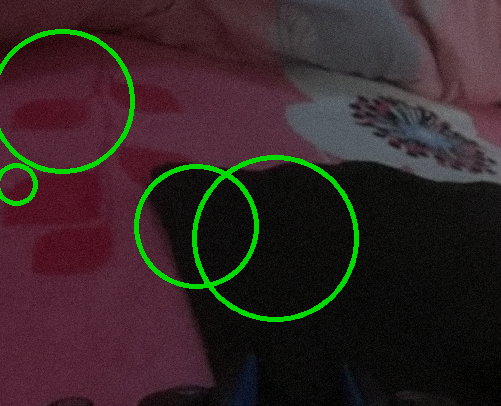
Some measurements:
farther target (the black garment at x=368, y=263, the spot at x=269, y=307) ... the black garment at x=368, y=263
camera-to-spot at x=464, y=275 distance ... 0.221 metres
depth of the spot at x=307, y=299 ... 0.183 metres
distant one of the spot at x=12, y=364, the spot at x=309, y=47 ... the spot at x=309, y=47
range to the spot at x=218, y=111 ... 0.345 metres
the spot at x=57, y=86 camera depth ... 0.314 metres
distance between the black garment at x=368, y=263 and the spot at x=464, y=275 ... 0.048 metres
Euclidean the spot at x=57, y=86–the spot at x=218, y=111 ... 0.106 metres
